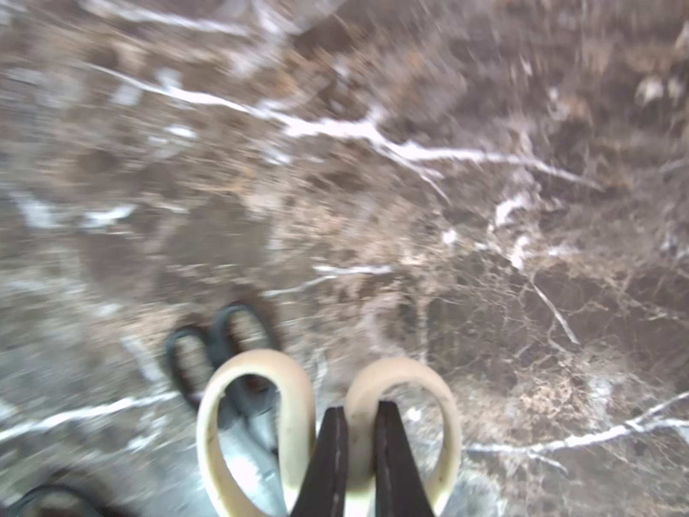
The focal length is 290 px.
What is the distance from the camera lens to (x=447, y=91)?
0.584 feet

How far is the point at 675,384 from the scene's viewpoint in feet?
0.57

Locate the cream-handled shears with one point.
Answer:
(253, 356)

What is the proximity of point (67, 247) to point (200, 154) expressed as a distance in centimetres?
10.5

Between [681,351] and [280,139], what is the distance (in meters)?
0.28

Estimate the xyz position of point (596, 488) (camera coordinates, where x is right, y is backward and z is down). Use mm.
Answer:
(157, -177, 134)

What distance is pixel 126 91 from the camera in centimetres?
18.9

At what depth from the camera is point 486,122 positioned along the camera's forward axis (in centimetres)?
17.7

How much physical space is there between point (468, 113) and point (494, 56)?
0.04 metres

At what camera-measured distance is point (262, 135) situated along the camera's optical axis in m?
0.18

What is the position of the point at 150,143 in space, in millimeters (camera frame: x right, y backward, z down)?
(-125, -188, -69)

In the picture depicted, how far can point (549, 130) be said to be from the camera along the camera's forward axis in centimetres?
17.5

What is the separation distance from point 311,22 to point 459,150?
0.12 m

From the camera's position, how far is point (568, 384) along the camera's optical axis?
0.18 m

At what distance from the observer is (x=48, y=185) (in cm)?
19.2
